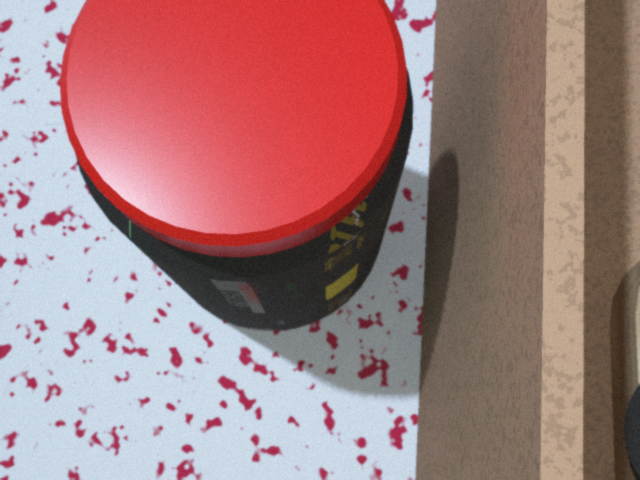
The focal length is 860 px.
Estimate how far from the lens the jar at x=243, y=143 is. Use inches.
6.6
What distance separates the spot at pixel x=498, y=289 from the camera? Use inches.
6.2
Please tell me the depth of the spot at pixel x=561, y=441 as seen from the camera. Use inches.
4.7
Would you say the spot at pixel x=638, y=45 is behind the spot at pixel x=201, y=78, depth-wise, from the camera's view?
yes
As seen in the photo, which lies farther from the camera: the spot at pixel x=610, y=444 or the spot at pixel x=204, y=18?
spot at pixel x=610, y=444
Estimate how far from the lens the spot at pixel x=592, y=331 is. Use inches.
11.4
